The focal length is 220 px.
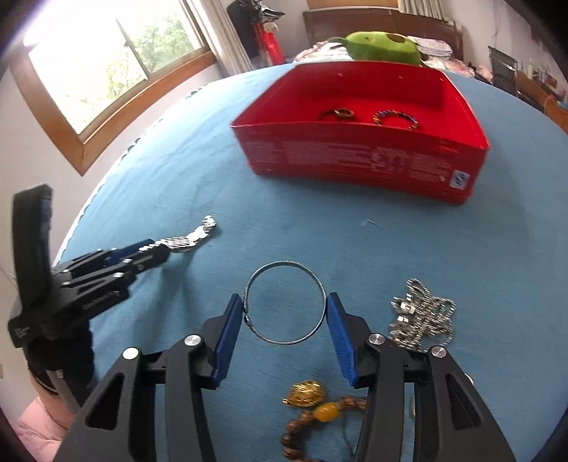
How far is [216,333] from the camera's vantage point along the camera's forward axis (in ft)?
0.256

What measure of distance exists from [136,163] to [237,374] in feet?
1.672

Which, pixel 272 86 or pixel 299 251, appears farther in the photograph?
pixel 272 86

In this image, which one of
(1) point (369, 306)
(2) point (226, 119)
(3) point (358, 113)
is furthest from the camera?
(2) point (226, 119)

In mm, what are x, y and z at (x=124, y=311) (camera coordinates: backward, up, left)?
(-200, -82, 189)

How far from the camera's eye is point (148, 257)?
0.170 m

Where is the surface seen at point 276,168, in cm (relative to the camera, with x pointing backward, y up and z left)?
(-22.9, 8.0, 0.8)

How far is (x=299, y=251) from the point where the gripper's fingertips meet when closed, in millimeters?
60

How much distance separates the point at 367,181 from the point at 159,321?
0.246 m

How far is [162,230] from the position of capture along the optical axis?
246mm

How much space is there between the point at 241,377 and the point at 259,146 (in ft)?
0.693

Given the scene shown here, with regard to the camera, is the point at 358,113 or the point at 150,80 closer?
the point at 358,113

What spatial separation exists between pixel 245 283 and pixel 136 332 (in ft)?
0.462

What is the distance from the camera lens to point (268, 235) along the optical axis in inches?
7.77

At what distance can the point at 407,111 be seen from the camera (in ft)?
0.819

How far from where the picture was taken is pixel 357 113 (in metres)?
0.269

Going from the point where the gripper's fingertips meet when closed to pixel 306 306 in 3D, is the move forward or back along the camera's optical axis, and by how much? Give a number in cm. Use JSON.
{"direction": "forward", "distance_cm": 2.7}

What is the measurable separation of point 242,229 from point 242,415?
0.167m

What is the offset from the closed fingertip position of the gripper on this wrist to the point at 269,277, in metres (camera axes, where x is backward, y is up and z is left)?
(-0.047, 0.008, 0.013)

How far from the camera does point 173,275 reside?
205 mm

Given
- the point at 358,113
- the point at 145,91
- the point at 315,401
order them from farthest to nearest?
the point at 145,91, the point at 358,113, the point at 315,401

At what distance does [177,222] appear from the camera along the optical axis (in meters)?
0.244

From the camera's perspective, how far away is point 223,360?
6.9cm

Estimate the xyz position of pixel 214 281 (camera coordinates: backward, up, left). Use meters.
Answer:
(-0.188, -0.035, 0.062)

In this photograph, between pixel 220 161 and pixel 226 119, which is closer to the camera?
pixel 220 161

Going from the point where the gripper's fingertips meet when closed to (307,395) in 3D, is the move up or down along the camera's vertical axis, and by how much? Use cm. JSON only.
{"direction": "down", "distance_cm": 6.4}

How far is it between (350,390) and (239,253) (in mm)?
146
